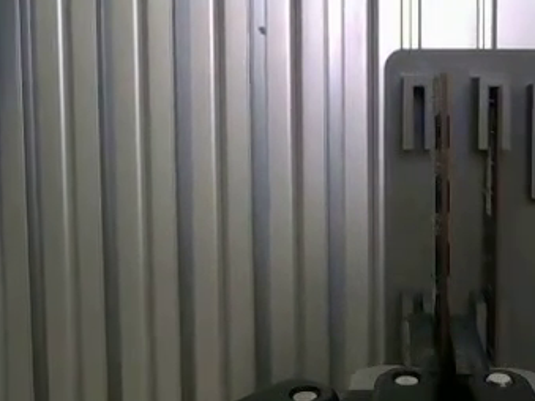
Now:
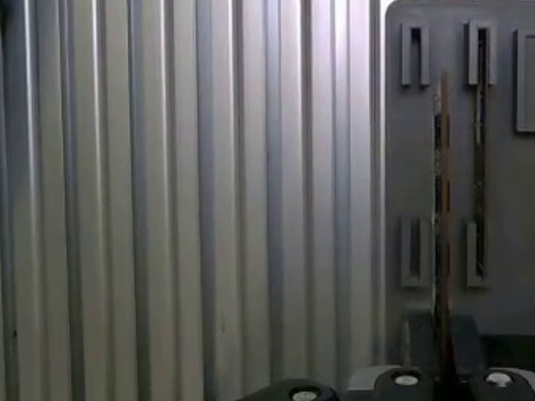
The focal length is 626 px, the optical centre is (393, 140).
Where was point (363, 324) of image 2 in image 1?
out of view
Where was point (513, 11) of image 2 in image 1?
[527, 63]
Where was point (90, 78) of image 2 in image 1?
[56, 135]
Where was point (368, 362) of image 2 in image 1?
out of view
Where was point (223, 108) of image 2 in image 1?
[203, 168]
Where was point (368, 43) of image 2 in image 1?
[365, 97]
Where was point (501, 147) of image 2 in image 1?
[513, 214]
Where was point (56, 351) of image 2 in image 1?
out of view
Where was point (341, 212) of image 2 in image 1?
[335, 284]
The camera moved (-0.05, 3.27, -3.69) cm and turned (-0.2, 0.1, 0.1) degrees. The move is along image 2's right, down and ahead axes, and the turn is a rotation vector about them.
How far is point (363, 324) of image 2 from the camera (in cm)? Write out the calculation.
In image 1: out of view, so can't triangulate
Estimated depth ≈ 36.8 cm
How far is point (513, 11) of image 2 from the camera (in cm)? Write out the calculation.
In image 1: (527, 63)
Lens distortion: small
With the camera's turn undone = (527, 63) rotated by (0.2, -0.1, -0.1) degrees = (526, 61)
Disparity in y = 61 - 11 = 50 px
Pixels from centre = 61 - 140 = -79 px
Depth = (focal length × move down - pixels from centre × move ahead) / disparity = (626 × 3.27 - (-79) × (-3.69)) / 50 = (2047.02 - 291.51) / 50 = 1755.51 / 50 = 35.1 cm
